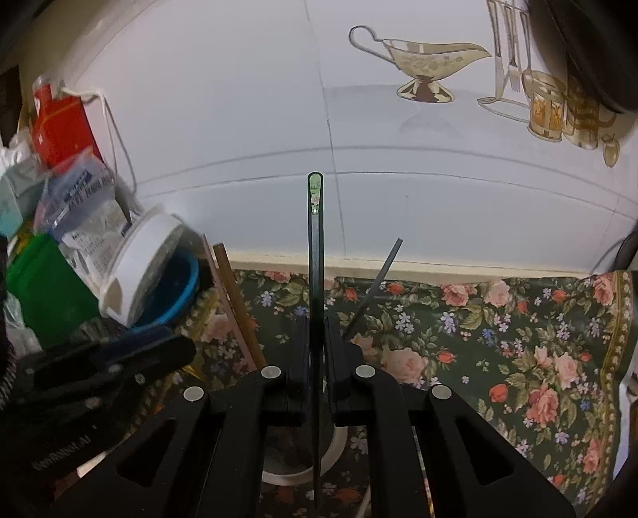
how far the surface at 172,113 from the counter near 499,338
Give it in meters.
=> 0.522m
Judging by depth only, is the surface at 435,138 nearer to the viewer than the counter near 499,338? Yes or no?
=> yes
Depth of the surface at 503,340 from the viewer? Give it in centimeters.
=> 24.2cm
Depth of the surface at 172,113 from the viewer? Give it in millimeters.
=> 238mm
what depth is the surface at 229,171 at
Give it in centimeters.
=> 29.1cm
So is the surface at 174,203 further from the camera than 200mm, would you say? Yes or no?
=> yes
